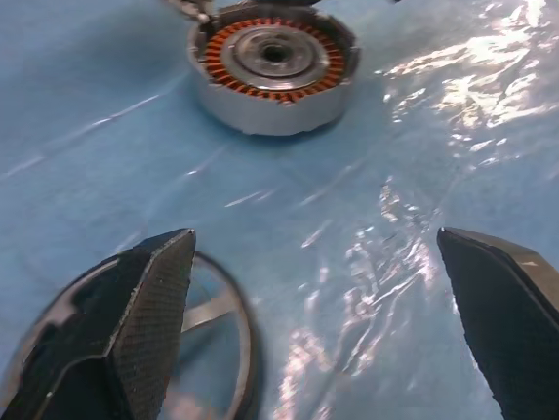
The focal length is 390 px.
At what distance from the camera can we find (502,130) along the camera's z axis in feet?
0.788

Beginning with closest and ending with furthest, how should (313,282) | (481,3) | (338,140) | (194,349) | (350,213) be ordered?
(194,349) < (313,282) < (350,213) < (338,140) < (481,3)

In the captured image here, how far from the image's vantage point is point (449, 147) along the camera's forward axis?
227 mm

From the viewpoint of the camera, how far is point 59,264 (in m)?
0.166

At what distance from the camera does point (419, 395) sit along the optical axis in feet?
0.489

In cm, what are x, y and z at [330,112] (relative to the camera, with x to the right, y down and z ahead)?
(2.7, -5.1, 20.3)

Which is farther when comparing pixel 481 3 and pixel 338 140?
pixel 481 3

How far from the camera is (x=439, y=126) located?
237 mm

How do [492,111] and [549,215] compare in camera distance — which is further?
[492,111]

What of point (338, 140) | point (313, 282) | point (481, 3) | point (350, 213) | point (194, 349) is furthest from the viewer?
point (481, 3)

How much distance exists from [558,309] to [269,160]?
0.530 ft

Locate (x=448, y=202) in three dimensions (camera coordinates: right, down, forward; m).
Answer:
(0.090, -0.004, 0.204)

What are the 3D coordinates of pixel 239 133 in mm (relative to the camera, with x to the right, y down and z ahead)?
(-23, -44, 219)

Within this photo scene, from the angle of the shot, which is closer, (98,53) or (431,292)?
(431,292)

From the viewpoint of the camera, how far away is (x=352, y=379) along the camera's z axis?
150 millimetres

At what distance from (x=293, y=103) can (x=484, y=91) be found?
0.511 ft

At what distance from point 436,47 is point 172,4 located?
0.196m

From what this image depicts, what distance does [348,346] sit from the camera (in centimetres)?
15.8

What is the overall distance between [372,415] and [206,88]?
0.163 meters

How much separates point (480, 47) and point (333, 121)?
0.151 metres

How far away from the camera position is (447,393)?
15.0cm

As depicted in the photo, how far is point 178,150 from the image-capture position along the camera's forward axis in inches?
8.19

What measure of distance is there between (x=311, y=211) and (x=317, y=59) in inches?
3.35
